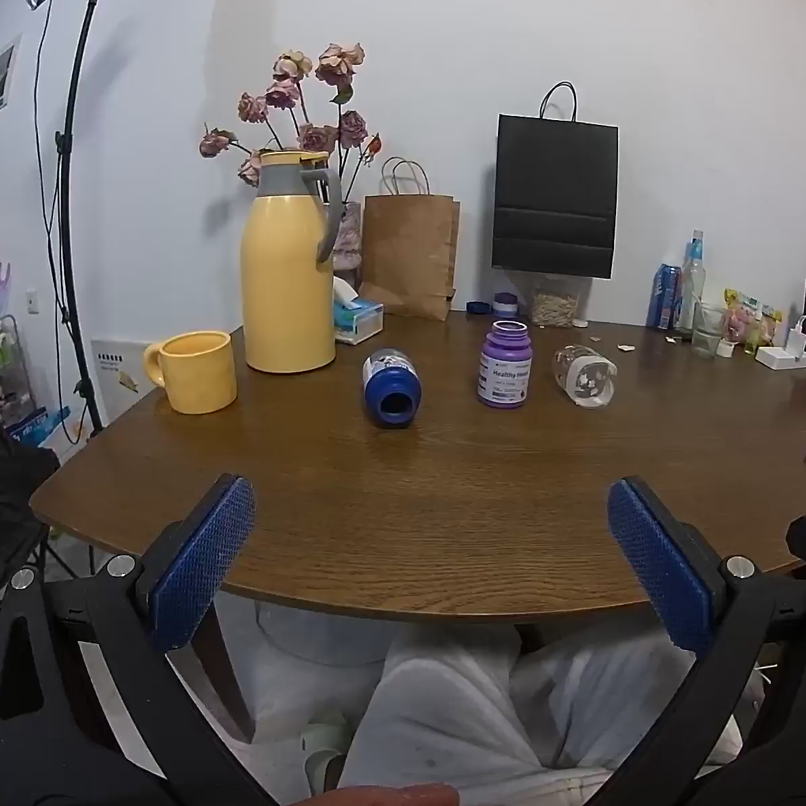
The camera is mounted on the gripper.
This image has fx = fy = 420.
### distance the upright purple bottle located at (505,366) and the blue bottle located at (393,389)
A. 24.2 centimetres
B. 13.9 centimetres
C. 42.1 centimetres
B.

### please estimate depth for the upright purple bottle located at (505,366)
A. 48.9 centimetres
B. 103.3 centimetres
A.

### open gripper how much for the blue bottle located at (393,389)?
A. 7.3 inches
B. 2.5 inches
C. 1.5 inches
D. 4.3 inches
B.

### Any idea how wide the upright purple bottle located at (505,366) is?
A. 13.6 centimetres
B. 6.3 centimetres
B.

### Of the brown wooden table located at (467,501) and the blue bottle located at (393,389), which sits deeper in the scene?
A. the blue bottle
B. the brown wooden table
A.

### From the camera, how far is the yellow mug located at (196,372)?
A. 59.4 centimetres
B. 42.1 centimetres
B.

